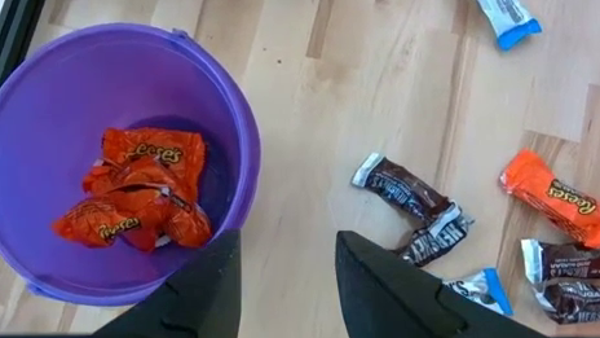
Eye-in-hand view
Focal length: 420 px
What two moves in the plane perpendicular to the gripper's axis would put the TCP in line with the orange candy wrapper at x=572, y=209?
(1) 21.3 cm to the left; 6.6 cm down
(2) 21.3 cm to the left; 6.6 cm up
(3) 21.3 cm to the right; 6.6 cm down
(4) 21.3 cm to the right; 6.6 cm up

3

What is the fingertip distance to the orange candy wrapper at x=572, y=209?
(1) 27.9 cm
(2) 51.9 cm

1

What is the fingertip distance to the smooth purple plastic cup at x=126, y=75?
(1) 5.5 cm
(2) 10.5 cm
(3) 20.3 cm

3

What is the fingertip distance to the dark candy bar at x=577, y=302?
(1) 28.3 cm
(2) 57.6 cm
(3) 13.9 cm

1

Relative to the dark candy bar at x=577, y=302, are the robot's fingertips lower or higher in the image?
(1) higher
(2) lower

1

